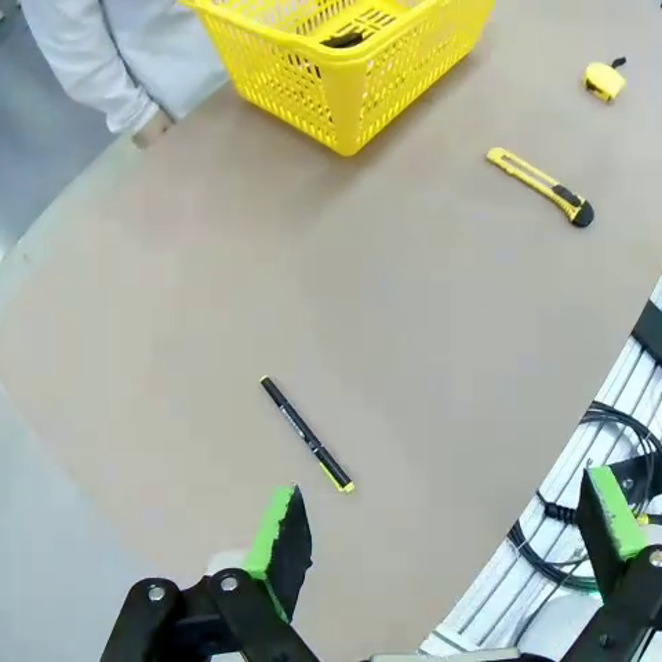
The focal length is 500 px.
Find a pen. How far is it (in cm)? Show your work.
Location: (306, 435)
Edges: (266, 377), (350, 491)
Span in the image = sqrt((350 - 266)^2 + (491 - 377)^2) = 142 px
Real span: about 13.3 cm
Distance = focal length * real span / span in the image = 500 * 13.3 / 142 = 46.8 cm
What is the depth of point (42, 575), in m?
1.084
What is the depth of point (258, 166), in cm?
54.0
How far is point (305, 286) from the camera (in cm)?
49.8
